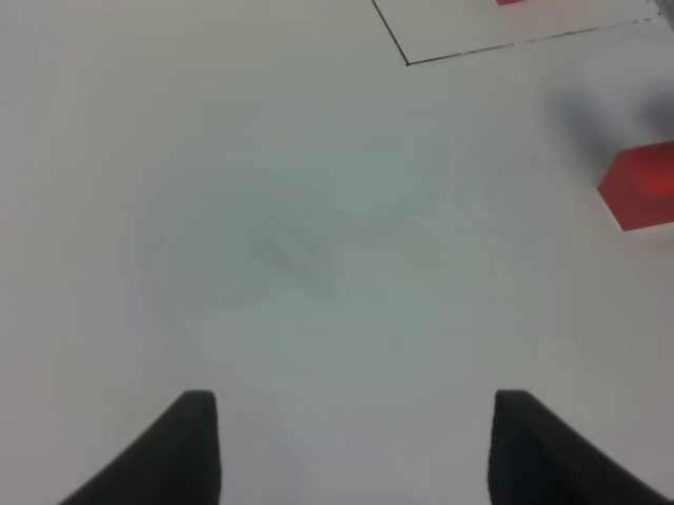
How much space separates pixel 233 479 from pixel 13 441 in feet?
0.39

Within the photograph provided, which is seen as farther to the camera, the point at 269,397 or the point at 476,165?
the point at 476,165

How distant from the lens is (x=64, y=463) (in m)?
0.34

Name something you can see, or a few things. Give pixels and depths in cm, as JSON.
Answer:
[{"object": "red cube", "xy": [642, 184], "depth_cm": 41.2}]

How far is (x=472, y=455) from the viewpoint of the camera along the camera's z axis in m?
0.35

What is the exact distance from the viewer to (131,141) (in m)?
0.47

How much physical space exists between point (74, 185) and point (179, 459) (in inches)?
15.62

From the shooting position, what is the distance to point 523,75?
532 millimetres

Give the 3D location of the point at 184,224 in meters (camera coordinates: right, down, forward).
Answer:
(-0.107, -0.022, 0.432)

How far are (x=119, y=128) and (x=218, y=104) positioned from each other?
0.08m

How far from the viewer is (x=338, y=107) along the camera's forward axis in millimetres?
503

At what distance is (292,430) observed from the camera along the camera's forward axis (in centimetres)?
35.2

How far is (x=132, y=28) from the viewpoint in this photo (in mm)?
551

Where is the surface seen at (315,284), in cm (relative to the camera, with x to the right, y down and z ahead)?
(-1.8, 1.8, 40.7)

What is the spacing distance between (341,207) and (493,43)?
0.23 metres

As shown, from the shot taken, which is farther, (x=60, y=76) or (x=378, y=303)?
(x=60, y=76)

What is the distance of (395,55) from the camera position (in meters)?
0.54

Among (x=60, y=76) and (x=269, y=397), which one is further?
(x=60, y=76)
